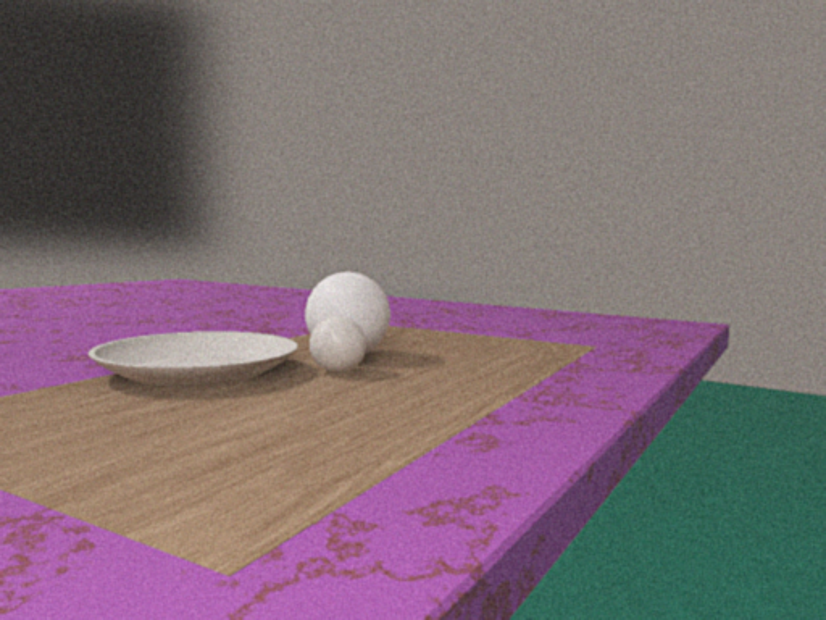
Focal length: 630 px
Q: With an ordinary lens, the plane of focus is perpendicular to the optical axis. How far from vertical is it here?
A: ~7 deg
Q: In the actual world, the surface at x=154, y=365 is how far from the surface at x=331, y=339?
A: ~12.9 cm
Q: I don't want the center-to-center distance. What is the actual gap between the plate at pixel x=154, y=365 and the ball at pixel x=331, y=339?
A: ~0.9 cm
